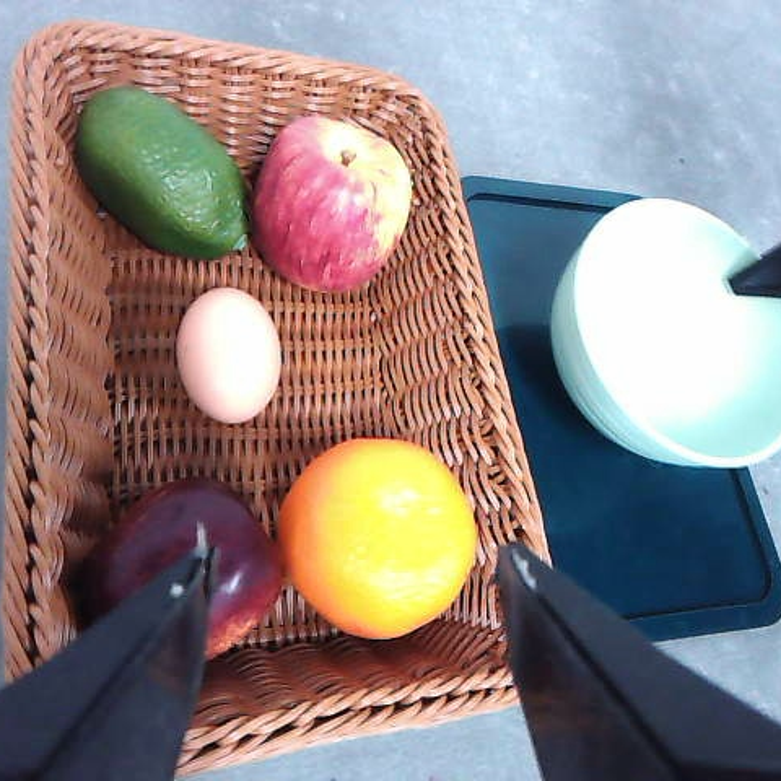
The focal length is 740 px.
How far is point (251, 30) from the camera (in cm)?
44.2
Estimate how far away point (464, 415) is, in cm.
32.9
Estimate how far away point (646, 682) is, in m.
0.083
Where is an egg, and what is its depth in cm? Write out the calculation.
Pixel: (230, 350)
Opposite edges: (228, 288), (228, 422)
Apparent span = 422 - 288 = 134 px
Physical span ≈ 5.7 cm
Depth = focal length * physical span / apparent span = 740 * 5.7 / 134 = 31.5 cm
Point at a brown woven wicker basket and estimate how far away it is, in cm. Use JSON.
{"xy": [396, 358], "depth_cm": 36.2}
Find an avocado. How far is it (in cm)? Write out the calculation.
Pixel: (153, 166)
Opposite edges: (123, 222), (204, 128)
Apparent span = sqrt((204 - 123)^2 + (222 - 128)^2) = 124 px
Physical span ≈ 5.4 cm
Depth = focal length * physical span / apparent span = 740 * 5.4 / 124 = 32.2 cm
